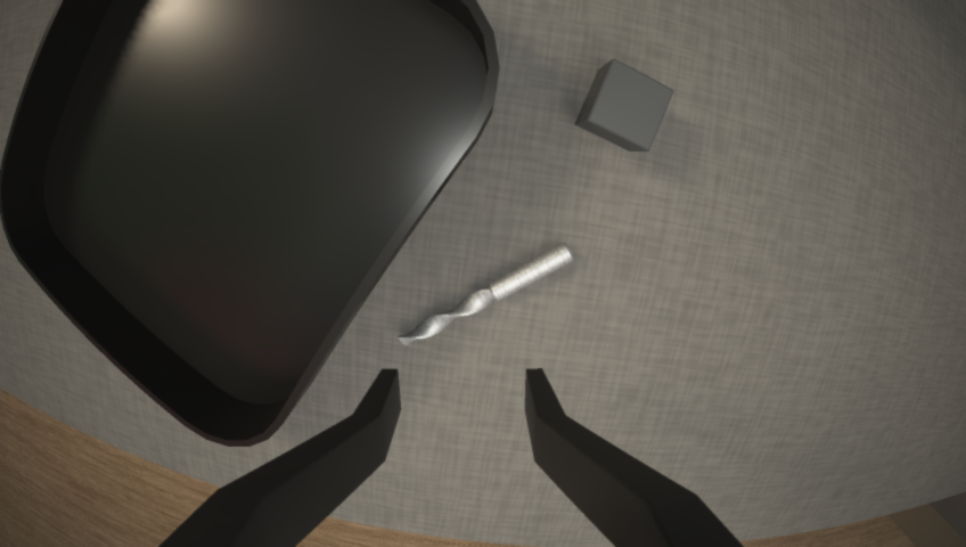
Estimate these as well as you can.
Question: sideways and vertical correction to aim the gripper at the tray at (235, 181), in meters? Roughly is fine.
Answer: 0.12 m left, 0.06 m up

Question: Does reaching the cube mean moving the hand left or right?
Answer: Right

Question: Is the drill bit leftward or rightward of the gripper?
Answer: Right

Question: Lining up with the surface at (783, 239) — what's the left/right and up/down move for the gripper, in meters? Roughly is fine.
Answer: 0.17 m right, 0.03 m up

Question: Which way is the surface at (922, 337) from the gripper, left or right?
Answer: Right

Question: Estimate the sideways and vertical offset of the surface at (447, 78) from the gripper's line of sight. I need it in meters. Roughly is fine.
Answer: 0.01 m left, 0.10 m up

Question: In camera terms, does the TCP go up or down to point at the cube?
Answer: Up

